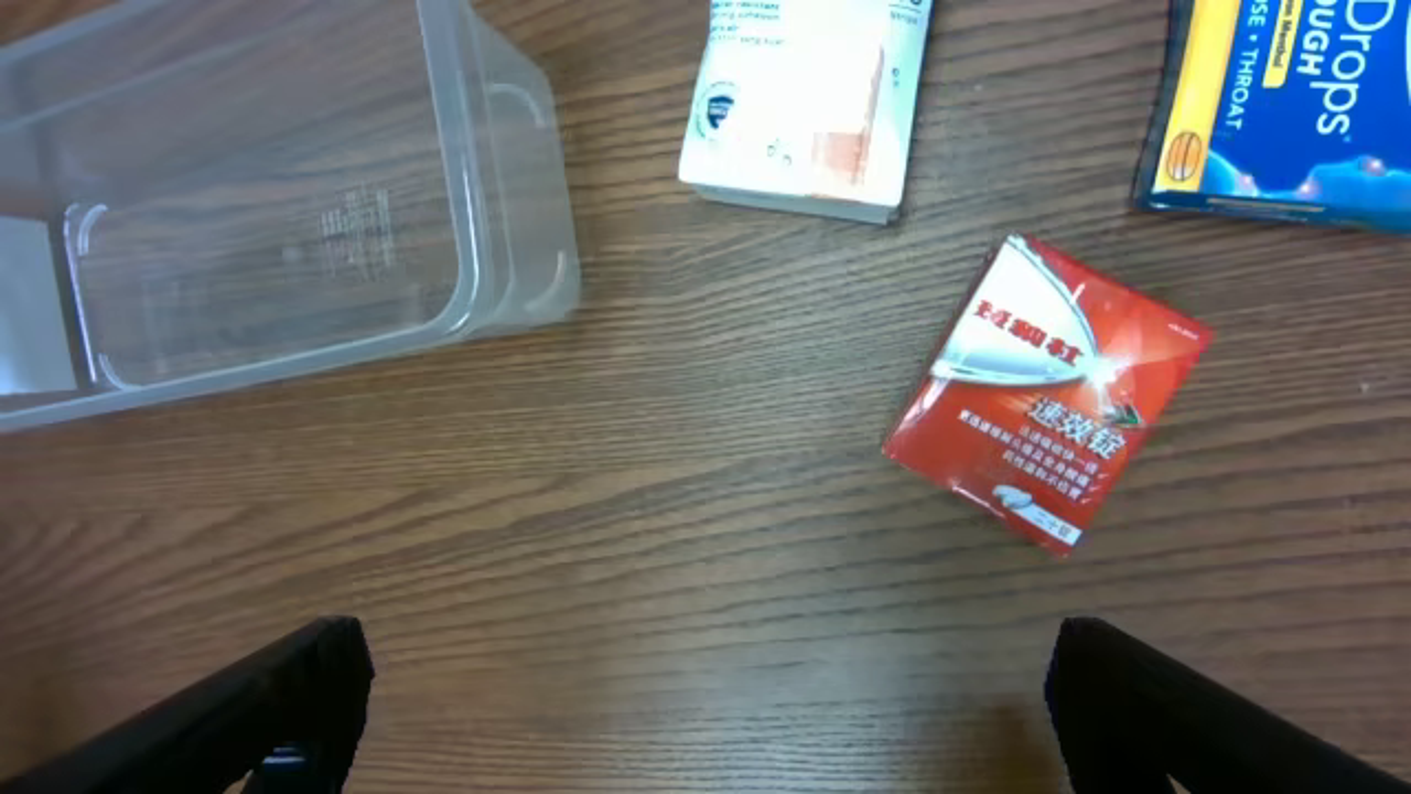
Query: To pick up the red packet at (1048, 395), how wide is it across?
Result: The red packet at (1048, 395): about 7.1 cm.
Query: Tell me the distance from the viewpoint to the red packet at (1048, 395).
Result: Depth: 23.7 cm.
